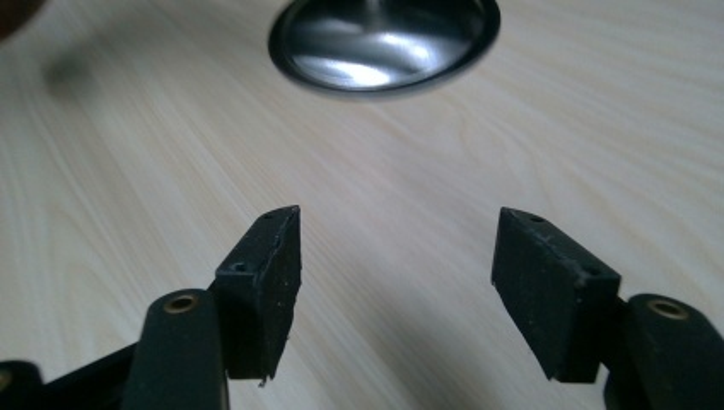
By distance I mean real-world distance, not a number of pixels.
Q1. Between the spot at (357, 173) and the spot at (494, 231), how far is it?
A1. 6.6 cm

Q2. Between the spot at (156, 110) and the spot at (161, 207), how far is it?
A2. 7.6 cm

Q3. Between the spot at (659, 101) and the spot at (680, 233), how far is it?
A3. 7.4 cm

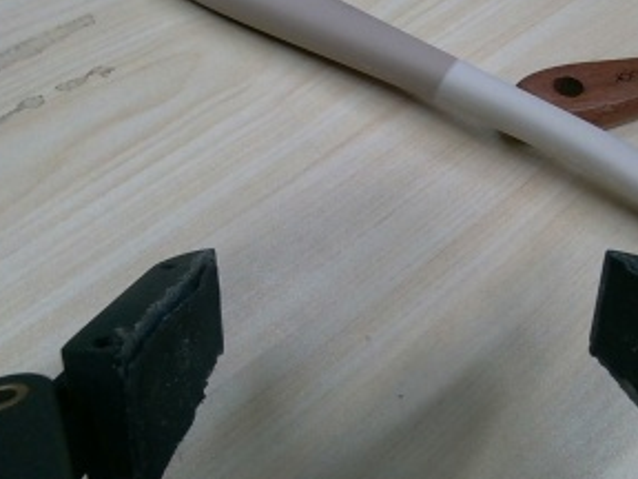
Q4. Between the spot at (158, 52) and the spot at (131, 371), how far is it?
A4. 13.6 cm

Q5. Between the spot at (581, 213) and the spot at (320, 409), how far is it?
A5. 9.6 cm

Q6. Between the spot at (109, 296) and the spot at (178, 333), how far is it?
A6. 6.1 cm

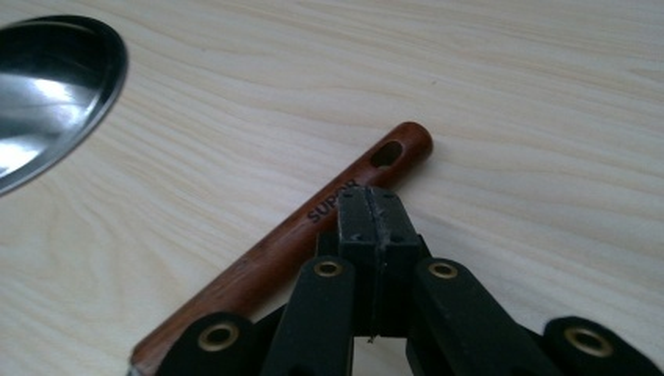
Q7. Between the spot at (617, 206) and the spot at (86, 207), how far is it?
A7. 21.8 cm

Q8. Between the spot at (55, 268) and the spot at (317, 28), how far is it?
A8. 17.3 cm

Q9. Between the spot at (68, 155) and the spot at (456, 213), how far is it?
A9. 18.7 cm

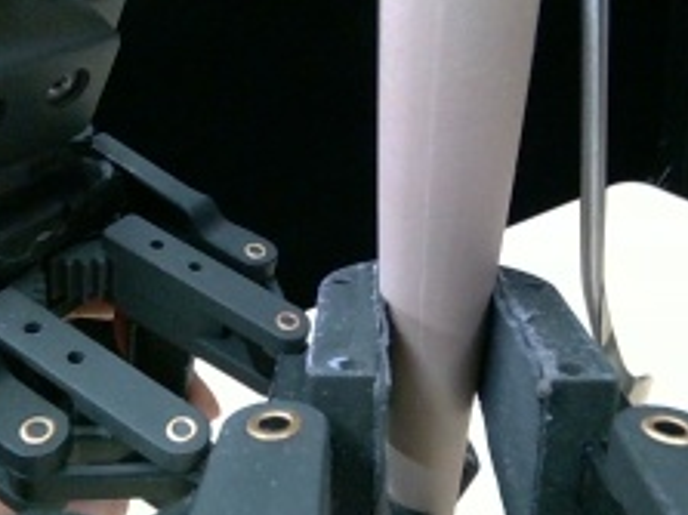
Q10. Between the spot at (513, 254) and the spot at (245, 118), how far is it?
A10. 63.6 cm

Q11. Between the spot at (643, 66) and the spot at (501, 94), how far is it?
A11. 143.8 cm

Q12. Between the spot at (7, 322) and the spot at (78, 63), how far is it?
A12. 6.1 cm

